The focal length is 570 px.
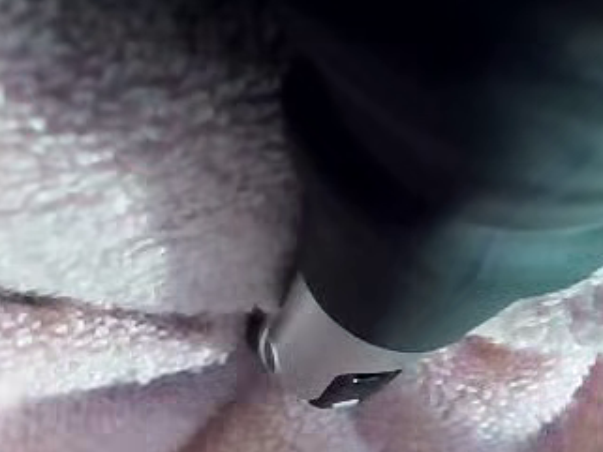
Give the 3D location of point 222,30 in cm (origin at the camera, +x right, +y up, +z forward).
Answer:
(-1.2, 3.0, 9.0)

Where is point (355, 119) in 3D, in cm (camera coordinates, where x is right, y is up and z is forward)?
(0.7, 1.3, 7.1)

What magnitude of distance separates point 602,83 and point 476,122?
1.2cm

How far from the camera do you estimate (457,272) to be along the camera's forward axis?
74 mm

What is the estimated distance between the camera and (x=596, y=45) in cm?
5.3

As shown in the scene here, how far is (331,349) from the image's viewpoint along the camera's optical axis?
0.078 metres

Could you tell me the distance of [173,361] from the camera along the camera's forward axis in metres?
0.095

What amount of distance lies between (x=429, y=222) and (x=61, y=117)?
56mm

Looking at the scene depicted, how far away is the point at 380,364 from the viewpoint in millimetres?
77

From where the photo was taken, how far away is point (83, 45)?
0.086m

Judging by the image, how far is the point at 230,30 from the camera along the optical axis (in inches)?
3.55

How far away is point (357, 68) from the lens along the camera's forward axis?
66 mm

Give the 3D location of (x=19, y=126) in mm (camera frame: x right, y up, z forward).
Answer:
(-42, 14, 86)

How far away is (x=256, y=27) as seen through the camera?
9.1 centimetres
